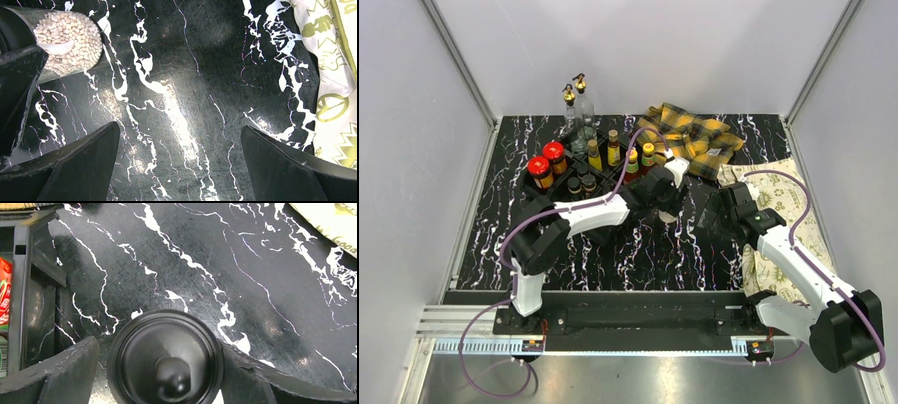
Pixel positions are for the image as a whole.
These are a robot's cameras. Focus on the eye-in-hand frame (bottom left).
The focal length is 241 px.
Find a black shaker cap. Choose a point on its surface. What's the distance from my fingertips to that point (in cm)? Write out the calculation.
Where the fingertips would meet: at (157, 345), depth ≈ 14.9 cm
Black shaker cap: at (166, 367), depth ≈ 11.2 cm
Forward = object depth - fingertip depth = 11.2 - 14.9 = -3.7 cm
Right of the fingertips ≈ 0.4 cm
Down from the fingertips ≈ 0.6 cm
Distance = √(forward² + right² + down²) = √((-3.7)² + 0.4² + 0.6²) = 3.8 cm
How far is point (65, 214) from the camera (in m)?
0.24
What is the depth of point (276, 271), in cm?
24.6
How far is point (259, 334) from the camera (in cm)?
23.9
